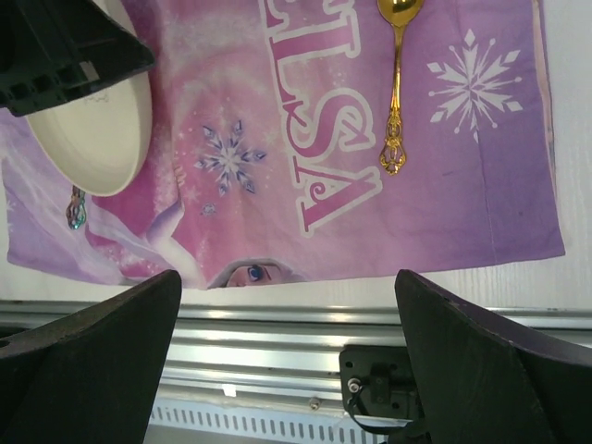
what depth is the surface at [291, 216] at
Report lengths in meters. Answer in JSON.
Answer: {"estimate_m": 0.328}
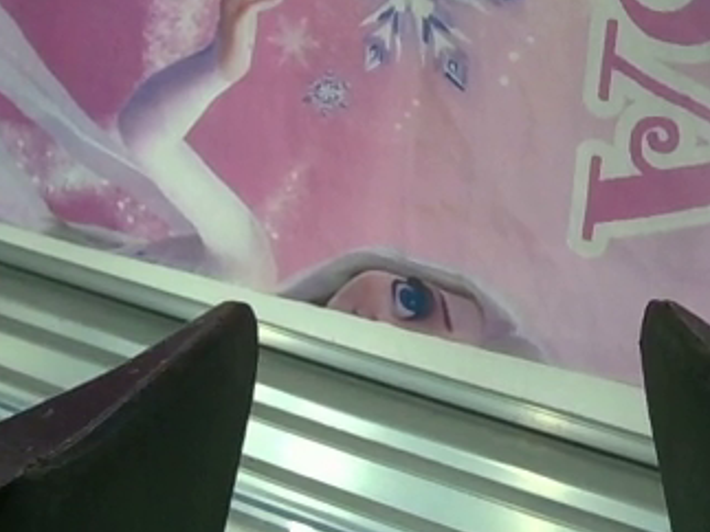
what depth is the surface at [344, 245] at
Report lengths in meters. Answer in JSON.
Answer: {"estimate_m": 0.302}
